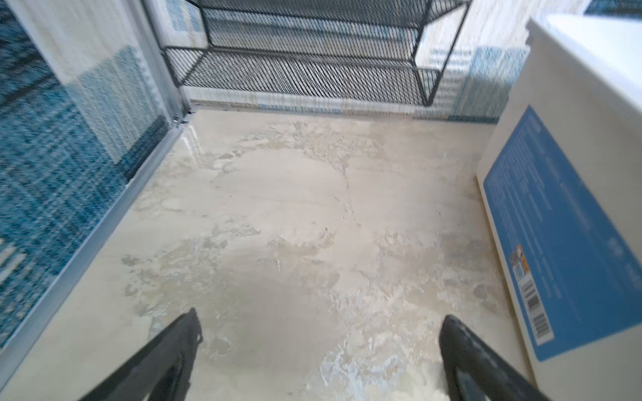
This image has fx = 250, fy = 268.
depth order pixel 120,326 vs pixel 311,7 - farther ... pixel 311,7
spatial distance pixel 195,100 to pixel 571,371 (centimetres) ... 54.9
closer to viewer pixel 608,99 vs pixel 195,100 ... pixel 608,99
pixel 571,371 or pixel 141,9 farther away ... pixel 141,9
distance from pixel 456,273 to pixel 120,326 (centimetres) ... 30.7
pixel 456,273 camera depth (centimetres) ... 25.1
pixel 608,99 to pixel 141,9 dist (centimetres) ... 51.0
